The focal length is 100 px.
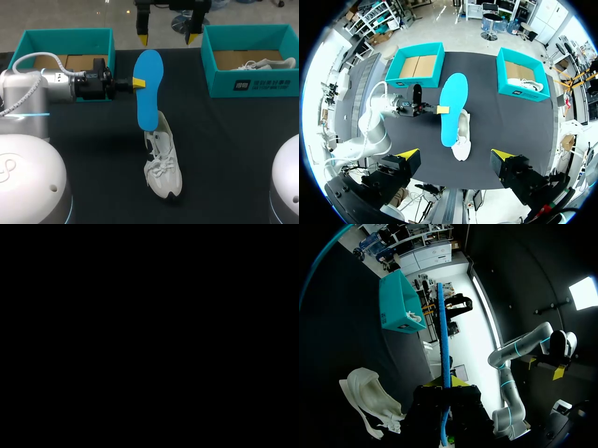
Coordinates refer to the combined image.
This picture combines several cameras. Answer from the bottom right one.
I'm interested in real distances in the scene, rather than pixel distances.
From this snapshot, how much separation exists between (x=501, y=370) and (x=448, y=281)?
12.211 feet

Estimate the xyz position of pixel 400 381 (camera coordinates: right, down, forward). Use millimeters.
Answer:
(-226, 205, 398)

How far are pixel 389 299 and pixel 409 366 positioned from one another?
39.8 cm

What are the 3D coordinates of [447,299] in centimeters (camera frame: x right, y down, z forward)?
(-1.1, -102.5, 245.2)

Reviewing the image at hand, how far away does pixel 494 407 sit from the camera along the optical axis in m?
3.09

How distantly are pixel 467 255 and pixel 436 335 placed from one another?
10.814 feet

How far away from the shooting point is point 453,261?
108.12 inches

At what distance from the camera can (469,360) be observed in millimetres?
3214

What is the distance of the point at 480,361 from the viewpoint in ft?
10.55

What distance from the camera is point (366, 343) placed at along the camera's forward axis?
0.26 metres

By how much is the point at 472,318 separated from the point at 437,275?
206.7 cm

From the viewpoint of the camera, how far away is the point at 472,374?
125.77 inches

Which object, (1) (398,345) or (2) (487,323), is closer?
(1) (398,345)

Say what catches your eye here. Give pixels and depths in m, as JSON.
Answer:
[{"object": "insole", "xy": [443, 331], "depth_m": 0.081}]

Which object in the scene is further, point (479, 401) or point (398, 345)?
point (398, 345)

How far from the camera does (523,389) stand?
8.682 feet

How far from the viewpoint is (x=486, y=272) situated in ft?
9.50

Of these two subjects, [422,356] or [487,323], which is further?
[487,323]
